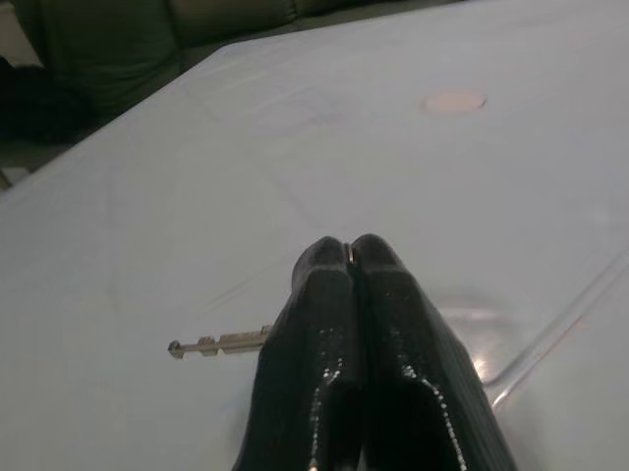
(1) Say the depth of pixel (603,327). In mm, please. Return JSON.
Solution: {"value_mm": 131}
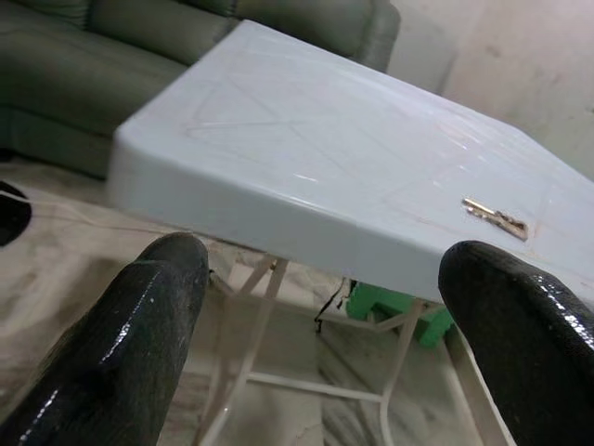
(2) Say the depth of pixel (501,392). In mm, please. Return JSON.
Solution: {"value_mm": 77}
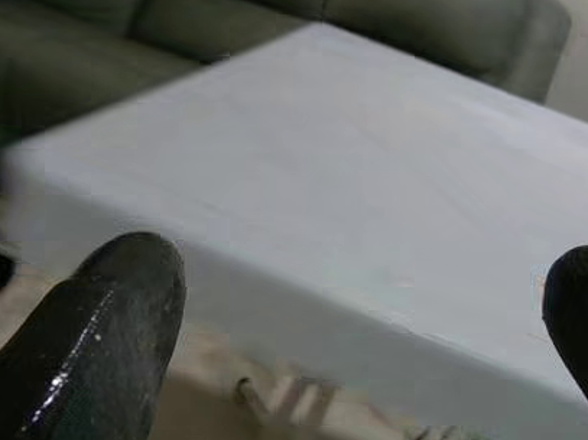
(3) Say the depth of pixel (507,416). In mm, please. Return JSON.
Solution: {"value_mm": 236}
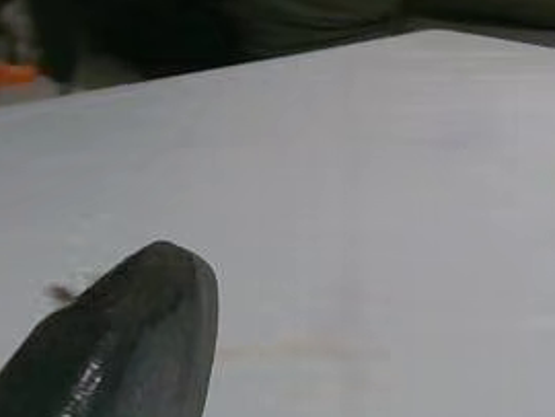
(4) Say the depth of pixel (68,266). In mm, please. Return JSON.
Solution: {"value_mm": 369}
